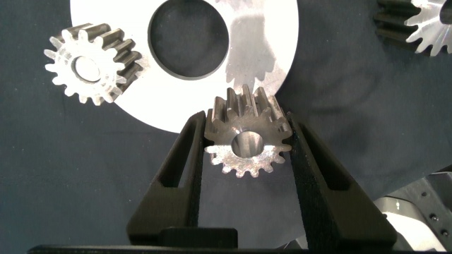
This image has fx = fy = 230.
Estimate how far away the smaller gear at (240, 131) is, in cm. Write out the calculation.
Real size ≈ 3.9 cm
Edge pixels: (205, 131), (291, 131)
Size in pixels = 291 − 205 = 86 px
Depth = focal length × real size ÷ size in pixels = 230 × 3.9 ÷ 86 = 10.4 cm
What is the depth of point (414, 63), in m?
0.165
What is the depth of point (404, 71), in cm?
16.8
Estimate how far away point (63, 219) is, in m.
0.234
